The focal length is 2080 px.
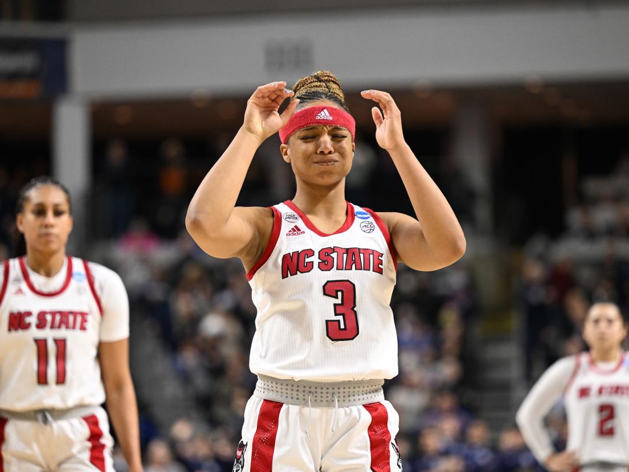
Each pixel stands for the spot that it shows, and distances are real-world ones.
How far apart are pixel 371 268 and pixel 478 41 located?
30.4 m

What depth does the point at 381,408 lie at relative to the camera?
28.4 feet

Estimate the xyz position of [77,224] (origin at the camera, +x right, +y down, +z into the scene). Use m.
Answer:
(-4.20, -0.21, 36.90)

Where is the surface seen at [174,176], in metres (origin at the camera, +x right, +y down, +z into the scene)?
(-2.55, -1.09, 37.93)

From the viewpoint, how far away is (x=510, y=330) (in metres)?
38.1

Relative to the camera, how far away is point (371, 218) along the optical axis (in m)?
8.99

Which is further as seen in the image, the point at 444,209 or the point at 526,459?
the point at 526,459

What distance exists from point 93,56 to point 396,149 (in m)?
32.0

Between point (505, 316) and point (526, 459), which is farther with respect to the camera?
point (505, 316)

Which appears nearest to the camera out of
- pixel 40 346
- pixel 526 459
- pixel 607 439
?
pixel 40 346

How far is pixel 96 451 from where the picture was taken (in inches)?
442

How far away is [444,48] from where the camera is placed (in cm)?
3876

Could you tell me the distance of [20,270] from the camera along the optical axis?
1158 cm

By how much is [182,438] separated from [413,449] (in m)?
3.01

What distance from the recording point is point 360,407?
335 inches

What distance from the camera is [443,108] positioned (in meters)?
46.9

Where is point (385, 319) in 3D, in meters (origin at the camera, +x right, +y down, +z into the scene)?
(0.30, 0.35, 8.65)

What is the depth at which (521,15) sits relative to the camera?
38291 millimetres

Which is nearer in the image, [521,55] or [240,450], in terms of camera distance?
[240,450]

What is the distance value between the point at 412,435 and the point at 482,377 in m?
7.04

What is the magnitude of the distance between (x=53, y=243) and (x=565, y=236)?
98.5 feet

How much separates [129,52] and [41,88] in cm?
183

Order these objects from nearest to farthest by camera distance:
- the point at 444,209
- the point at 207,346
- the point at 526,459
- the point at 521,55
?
the point at 444,209
the point at 526,459
the point at 207,346
the point at 521,55
